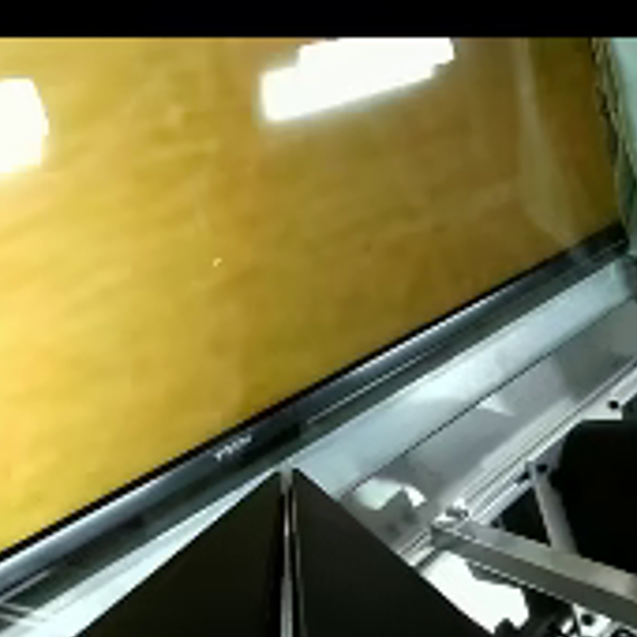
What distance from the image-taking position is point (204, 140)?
0.54 meters

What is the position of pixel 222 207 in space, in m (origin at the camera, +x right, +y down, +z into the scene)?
(-0.057, -0.066, 0.542)

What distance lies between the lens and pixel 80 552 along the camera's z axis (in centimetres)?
45.2

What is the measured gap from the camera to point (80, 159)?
1.553 ft

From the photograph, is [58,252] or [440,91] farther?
[440,91]

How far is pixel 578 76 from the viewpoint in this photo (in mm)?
856

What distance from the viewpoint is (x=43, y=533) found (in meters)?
0.44

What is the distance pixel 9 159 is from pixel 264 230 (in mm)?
172

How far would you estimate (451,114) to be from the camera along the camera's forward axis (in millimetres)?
716

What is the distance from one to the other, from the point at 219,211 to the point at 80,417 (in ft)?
0.51

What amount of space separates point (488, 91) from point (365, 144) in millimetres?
168

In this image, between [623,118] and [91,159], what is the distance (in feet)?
1.75

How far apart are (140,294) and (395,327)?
0.22m

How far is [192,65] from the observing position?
1.748 feet

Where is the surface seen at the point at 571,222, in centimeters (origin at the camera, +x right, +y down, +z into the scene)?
(23.0, -8.7, 83.5)

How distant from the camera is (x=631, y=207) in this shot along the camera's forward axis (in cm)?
85.4

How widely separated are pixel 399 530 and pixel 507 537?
7.6 cm

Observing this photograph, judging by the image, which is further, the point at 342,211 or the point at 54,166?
the point at 342,211

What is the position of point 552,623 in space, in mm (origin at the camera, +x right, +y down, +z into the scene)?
(177, 231, 676)

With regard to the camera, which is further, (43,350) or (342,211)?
(342,211)

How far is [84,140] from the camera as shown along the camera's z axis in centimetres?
47.6
